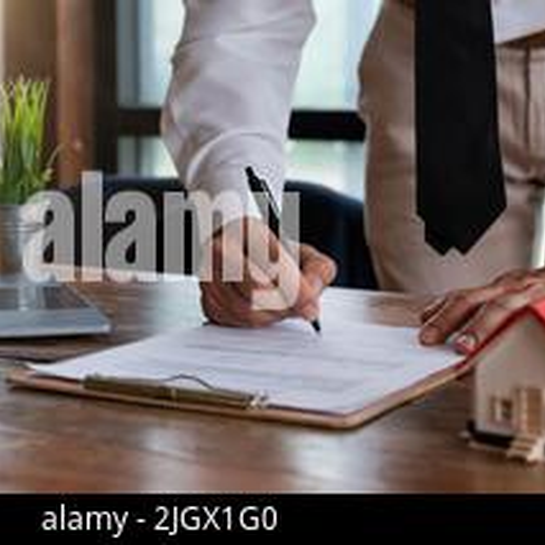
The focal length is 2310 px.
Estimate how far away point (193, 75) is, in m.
1.921
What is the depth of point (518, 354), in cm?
127.8
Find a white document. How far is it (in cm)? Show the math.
Position in the image: (277, 364)
Opposite edges: (37, 369), (456, 359)
Size in the image = √((456 − 37)² + (369 − 359)²) = 419 px
True size ≈ 27.6 cm
Depth = focal length × true size / size in the image = 2310 × 27.6 / 419 = 152.2 cm
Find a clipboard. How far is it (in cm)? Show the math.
Position in the image: (234, 397)
Opposite edges: (8, 377), (459, 377)
Size in the image = 459 − 8 = 451 px
True size ≈ 28.0 cm
Depth = focal length × true size / size in the image = 2310 × 28.0 / 451 = 143.4 cm
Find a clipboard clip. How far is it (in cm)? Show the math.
Position in the image: (175, 390)
Opposite edges: (83, 379), (267, 400)
Size in the image = √((267 − 83)² + (400 − 379)²) = 185 px
True size ≈ 11.4 cm
Depth = focal length × true size / size in the image = 2310 × 11.4 / 185 = 142.3 cm
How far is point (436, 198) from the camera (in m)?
1.792
